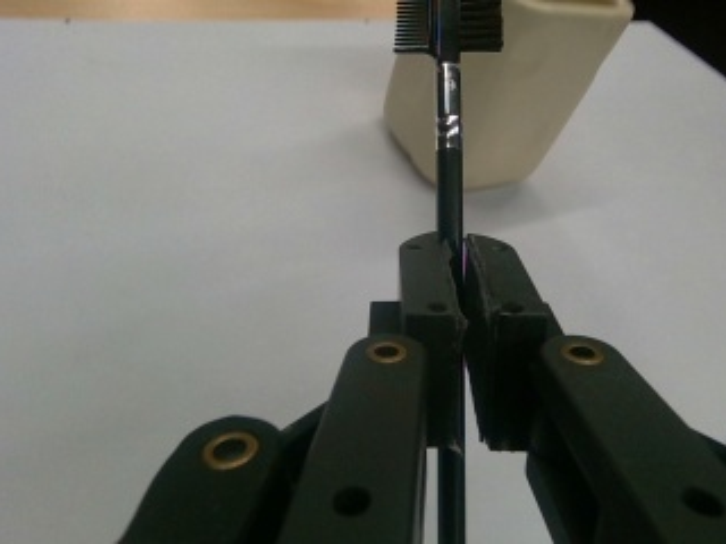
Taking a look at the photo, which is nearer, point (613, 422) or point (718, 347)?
point (613, 422)

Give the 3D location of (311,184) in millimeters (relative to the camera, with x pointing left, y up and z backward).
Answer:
(26, 45, -256)

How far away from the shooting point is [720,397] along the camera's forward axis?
23.0 cm

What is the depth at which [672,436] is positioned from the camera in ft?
0.182

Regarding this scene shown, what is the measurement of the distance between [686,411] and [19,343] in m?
0.276

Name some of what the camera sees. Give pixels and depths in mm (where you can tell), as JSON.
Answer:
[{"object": "cream square cup", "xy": [536, 103], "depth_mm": 232}, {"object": "brush handle", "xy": [448, 180]}]

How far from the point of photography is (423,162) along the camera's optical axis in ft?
0.876

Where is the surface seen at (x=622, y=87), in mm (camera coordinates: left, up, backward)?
(-236, 168, -426)

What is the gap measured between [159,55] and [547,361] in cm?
29.9

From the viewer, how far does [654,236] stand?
299 mm

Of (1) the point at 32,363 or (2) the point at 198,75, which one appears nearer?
(1) the point at 32,363

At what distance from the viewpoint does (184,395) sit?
0.580ft

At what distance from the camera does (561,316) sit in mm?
239

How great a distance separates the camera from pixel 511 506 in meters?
0.175

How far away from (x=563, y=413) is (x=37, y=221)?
21.7 centimetres

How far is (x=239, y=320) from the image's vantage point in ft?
0.653

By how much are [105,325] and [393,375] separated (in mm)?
153

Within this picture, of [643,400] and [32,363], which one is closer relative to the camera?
[643,400]
